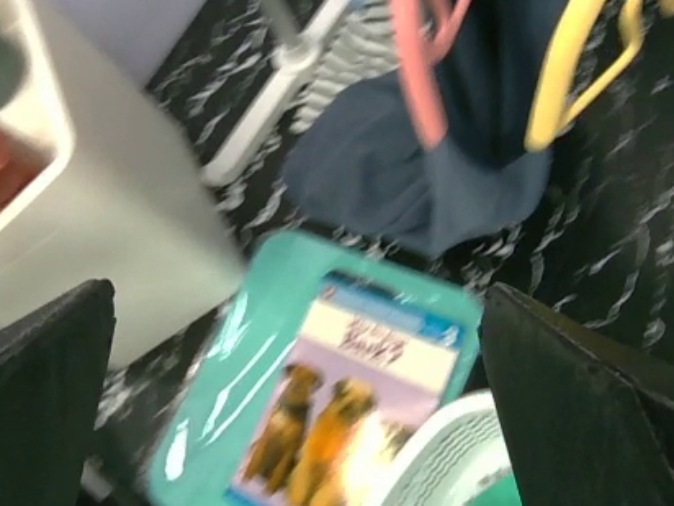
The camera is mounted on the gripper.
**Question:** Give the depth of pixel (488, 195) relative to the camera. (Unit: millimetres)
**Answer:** The depth is 437 millimetres.

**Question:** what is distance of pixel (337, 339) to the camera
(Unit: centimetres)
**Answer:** I'd say 62.4 centimetres.

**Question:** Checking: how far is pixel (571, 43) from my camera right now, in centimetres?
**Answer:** I'd say 24.6 centimetres.

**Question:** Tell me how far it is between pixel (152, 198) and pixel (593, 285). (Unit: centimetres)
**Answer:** Around 38.8 centimetres, point to point.

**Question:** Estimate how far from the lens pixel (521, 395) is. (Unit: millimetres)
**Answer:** Pixel (521, 395) sits about 125 millimetres away.

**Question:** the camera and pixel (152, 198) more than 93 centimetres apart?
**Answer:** No

